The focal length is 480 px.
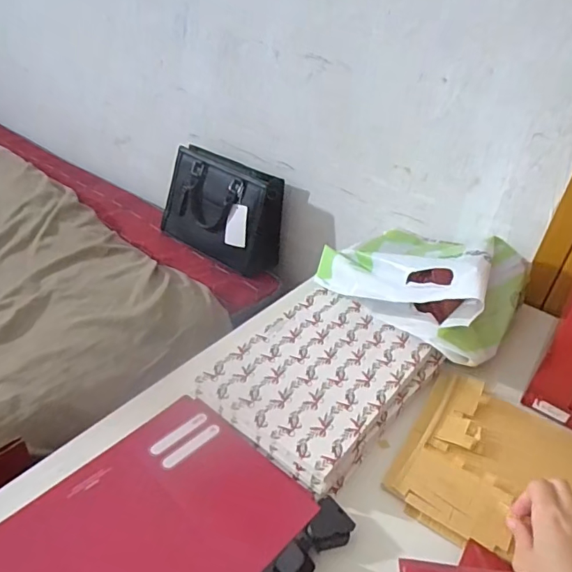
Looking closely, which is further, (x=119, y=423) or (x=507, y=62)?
(x=507, y=62)

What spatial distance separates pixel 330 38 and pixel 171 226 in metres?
0.508

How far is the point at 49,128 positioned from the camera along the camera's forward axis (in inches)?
57.90

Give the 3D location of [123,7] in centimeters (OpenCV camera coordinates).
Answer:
(-36.2, -61.9, 107.5)

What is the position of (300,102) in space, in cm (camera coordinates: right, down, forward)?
(2.8, -34.5, 90.4)

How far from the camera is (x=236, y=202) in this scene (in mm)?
963

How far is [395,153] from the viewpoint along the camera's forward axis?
0.824m

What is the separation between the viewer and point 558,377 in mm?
522

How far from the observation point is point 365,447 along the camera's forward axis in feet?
1.615

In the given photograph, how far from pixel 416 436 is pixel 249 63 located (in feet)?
2.482

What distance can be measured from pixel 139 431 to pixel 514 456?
1.250ft

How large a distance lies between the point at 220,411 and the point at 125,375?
0.278 metres

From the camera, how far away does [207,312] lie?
85.2 centimetres

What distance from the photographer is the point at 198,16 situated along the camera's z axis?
0.945 metres

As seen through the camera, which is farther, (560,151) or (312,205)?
(312,205)

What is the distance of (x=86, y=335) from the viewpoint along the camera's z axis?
0.744 metres

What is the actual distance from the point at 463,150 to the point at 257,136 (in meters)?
0.425

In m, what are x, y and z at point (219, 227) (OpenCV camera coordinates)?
(-0.138, -0.121, 0.997)

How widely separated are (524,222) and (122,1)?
3.148ft

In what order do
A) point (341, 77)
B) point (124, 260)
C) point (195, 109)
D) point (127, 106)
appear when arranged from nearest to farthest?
1. point (341, 77)
2. point (124, 260)
3. point (195, 109)
4. point (127, 106)

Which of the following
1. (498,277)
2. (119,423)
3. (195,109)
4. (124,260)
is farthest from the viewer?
(195,109)

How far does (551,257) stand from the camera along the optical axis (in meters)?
0.704
